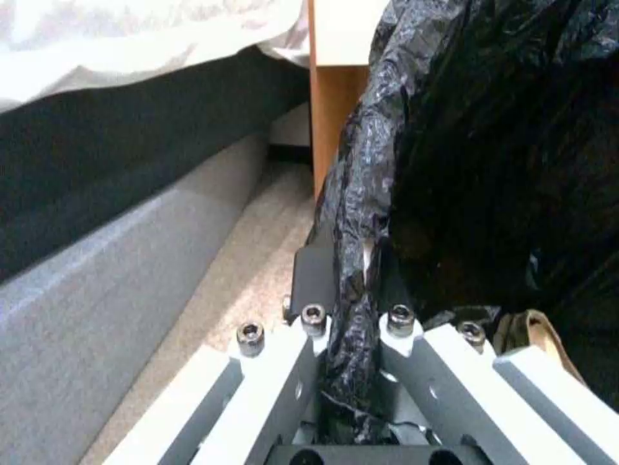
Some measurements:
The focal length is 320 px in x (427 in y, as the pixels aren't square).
Does the point at (264, 86) lie farther from the camera than the point at (554, 148)? (yes/no) Yes.
What is the true 3D distance from the point at (554, 148) to the point at (416, 74)? Measure in centimeters. 11.6 cm.
does the point at (603, 342) sit closer to the lens than the point at (60, 179) does
(yes/no) Yes.
The point at (288, 52) is how far from the camera? Measure in centimeters. 65.5 cm.
Please compare the point at (116, 372) and the point at (416, 74) and say which is nearer to the camera. The point at (416, 74).
Give me the direct distance from the point at (60, 179) to the point at (288, 52). Measure in centimeters. 46.0 cm.
